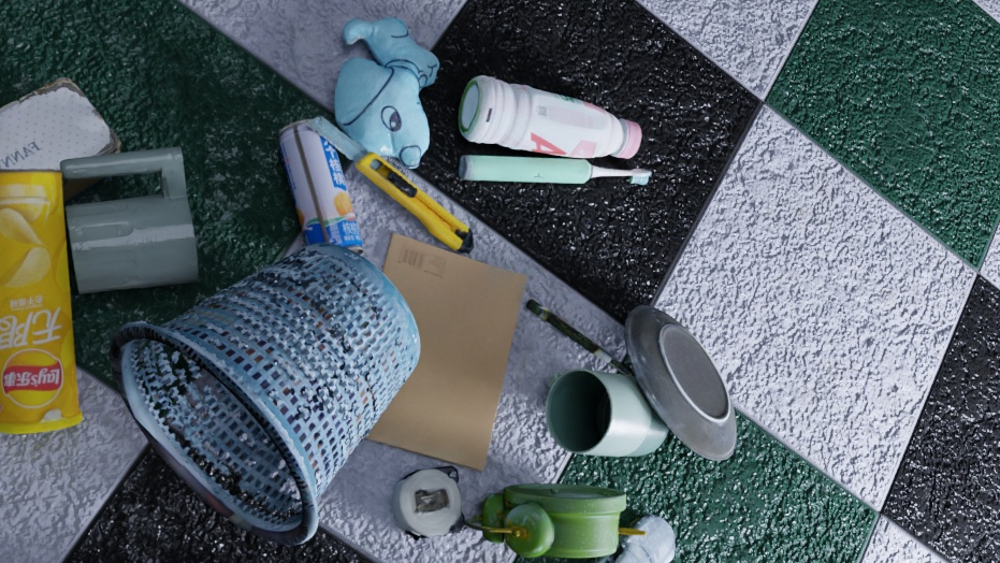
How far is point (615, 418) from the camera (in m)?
0.94
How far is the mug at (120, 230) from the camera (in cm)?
86.7
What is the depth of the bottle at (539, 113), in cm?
104.7
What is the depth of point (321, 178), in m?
0.93
